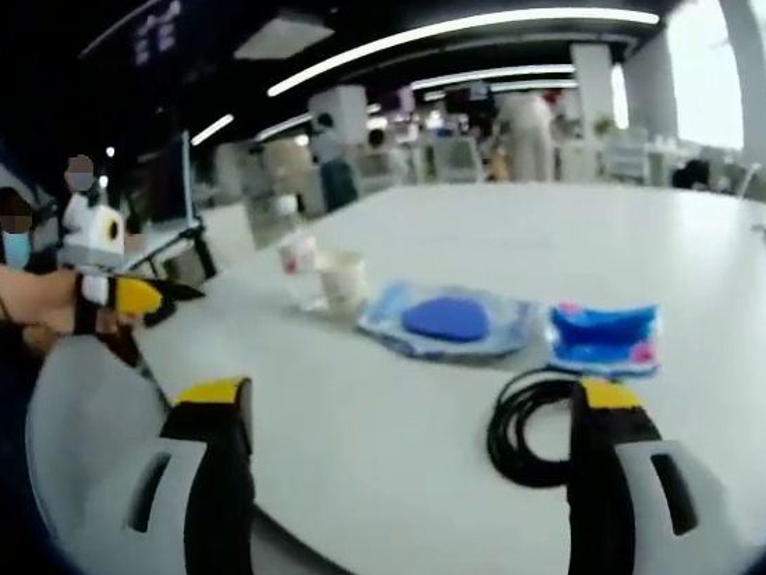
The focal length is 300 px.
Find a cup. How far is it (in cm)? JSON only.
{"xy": [341, 268], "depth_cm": 37.9}
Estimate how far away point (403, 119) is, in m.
3.376
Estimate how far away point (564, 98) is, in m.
4.481
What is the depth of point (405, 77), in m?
5.029
